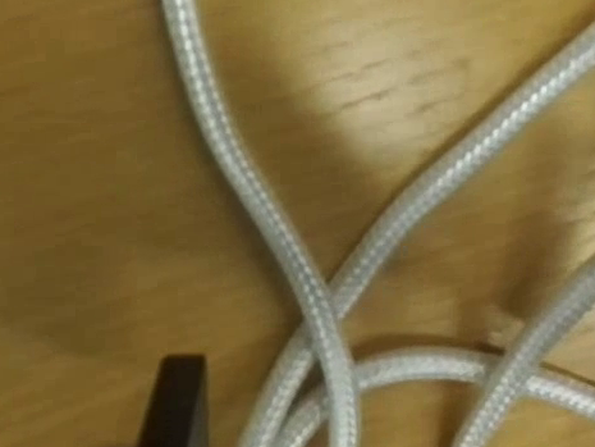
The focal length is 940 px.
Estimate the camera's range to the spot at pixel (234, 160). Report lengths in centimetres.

17.0 cm.

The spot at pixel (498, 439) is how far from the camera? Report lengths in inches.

7.9 in.

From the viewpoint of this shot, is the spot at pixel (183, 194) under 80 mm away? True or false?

False.

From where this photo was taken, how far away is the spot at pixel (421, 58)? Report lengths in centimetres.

17.4 cm.

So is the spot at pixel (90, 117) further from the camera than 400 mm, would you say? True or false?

False.

